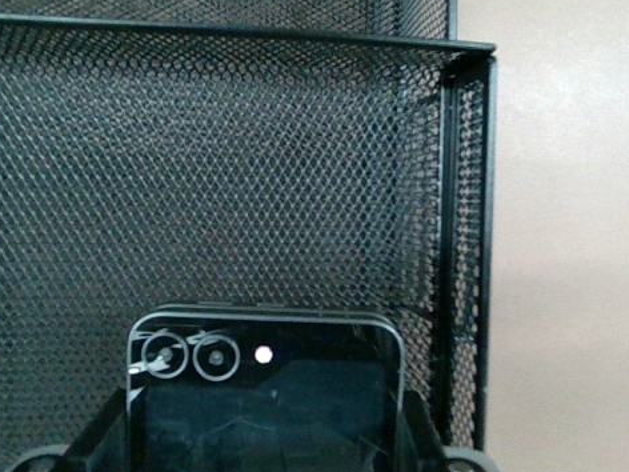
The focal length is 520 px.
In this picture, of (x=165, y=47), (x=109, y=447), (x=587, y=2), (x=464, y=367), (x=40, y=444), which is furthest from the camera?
(x=587, y=2)

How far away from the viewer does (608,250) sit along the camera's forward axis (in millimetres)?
321

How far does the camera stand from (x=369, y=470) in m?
0.143

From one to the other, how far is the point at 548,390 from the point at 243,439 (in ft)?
0.813

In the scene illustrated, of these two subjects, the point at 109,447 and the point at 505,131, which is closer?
the point at 109,447

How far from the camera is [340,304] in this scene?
11.61 inches

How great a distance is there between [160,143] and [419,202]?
156 millimetres

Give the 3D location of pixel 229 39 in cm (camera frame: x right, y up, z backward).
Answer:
(-2.3, 5.4, -13.9)

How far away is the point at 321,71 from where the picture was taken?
164mm

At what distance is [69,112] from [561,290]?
304 millimetres

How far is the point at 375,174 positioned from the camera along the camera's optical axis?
29.1cm

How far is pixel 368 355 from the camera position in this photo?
142mm

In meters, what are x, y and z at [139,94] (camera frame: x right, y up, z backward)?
(-0.095, 0.077, -0.276)

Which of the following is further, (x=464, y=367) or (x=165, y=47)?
(x=464, y=367)

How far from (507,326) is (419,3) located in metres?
0.198

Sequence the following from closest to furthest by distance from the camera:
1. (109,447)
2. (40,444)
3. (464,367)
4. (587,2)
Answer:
(109,447) → (464,367) → (40,444) → (587,2)

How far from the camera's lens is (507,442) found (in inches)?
12.66

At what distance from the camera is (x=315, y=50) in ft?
0.479

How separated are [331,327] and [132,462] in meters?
0.065

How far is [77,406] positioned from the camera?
0.279m

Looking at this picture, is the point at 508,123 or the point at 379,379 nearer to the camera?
the point at 379,379

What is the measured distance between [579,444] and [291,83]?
284 mm

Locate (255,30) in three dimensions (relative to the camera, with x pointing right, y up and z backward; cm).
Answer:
(-1.6, 5.5, -13.6)
